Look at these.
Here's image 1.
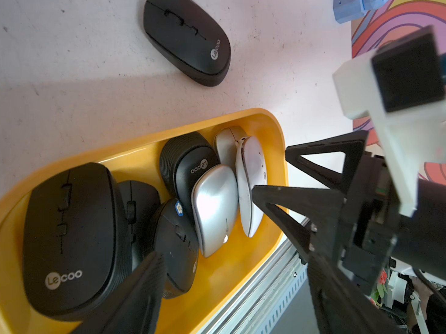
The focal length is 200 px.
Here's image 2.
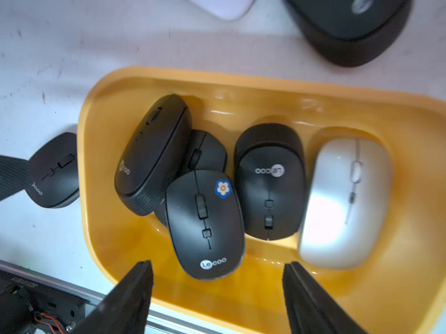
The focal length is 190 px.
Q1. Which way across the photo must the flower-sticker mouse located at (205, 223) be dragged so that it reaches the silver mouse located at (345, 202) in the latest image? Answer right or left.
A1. right

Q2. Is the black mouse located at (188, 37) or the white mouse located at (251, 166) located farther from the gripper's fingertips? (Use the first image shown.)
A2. black mouse

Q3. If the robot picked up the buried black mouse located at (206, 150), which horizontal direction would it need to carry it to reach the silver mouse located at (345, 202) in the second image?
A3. right

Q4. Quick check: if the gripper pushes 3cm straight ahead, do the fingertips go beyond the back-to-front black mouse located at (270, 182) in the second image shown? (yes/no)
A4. no

